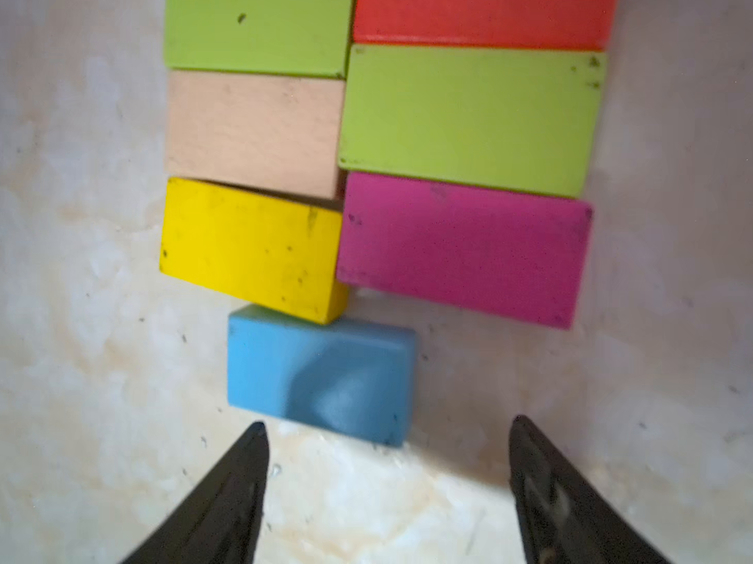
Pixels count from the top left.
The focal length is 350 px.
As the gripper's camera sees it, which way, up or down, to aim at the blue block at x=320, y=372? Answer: up
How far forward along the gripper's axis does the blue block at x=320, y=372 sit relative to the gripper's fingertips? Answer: around 13 mm
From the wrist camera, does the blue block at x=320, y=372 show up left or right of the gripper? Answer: left
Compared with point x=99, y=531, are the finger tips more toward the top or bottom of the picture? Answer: top
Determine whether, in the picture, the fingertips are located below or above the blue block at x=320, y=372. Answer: below
